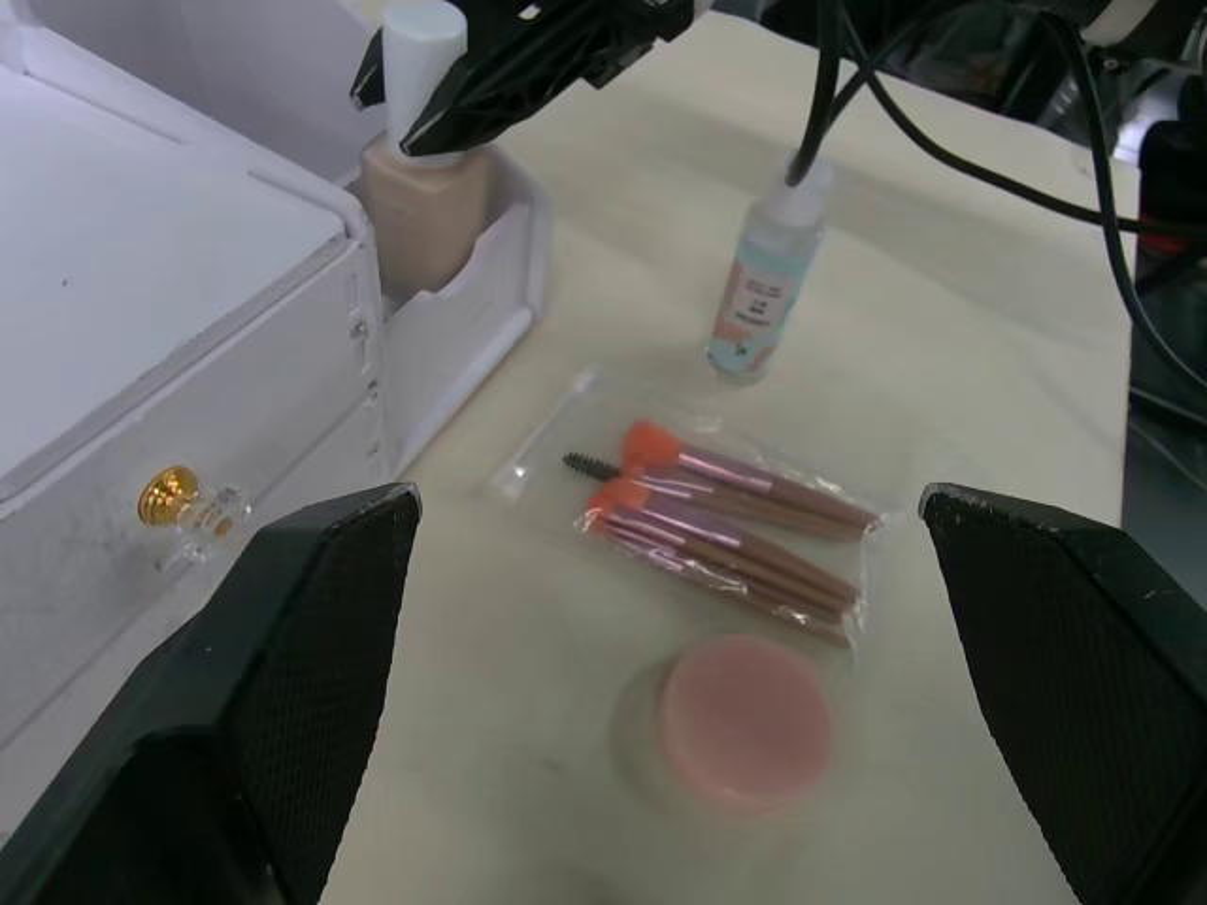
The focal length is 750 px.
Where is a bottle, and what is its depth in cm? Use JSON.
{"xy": [785, 221], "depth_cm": 28.8}
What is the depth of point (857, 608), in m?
0.278
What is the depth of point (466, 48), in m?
0.222
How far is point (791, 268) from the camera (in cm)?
30.1
